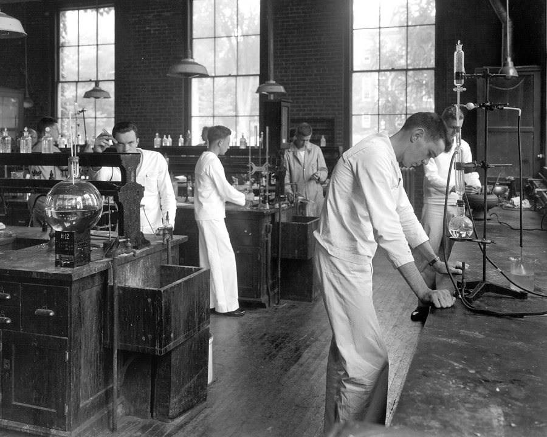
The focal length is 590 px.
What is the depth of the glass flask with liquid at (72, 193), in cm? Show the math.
Edge pixels: (73, 156), (73, 231)
Physical size ~ 34.6 cm
Apparent size = 231 - 156 = 75 px
Depth = focal length * physical size / apparent size = 590 * 34.6 / 75 = 272.2 cm
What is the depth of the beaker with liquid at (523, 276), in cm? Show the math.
Edge pixels: (520, 257), (520, 290)
Physical size ~ 14.2 cm
Apparent size = 290 - 257 = 33 px
Depth = focal length * physical size / apparent size = 590 * 14.2 / 33 = 253.9 cm
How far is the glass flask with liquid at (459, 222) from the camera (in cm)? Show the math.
Edge pixels: (460, 199), (460, 239)
Physical size ~ 15.9 cm
Apparent size = 239 - 199 = 40 px
Depth = focal length * physical size / apparent size = 590 * 15.9 / 40 = 234.5 cm
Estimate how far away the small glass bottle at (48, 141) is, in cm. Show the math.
Edge pixels: (48, 126), (47, 153)
Physical size ~ 23.2 cm
Apparent size = sqrt((48 - 47)**2 + (153 - 126)**2) = 27 px
Depth = focal length * physical size / apparent size = 590 * 23.2 / 27 = 507.0 cm
